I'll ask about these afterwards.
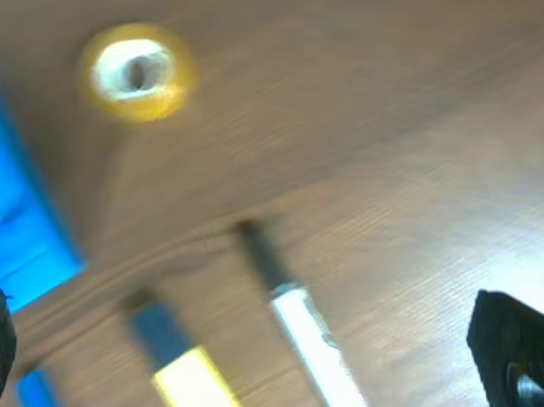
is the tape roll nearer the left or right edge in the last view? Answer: left
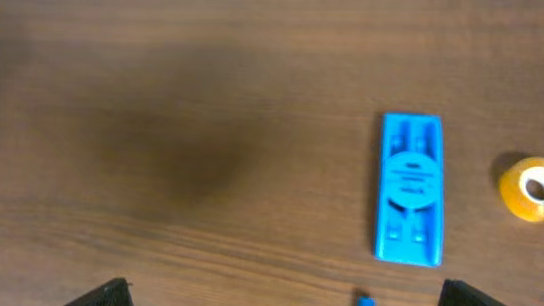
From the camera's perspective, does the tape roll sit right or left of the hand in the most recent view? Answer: right
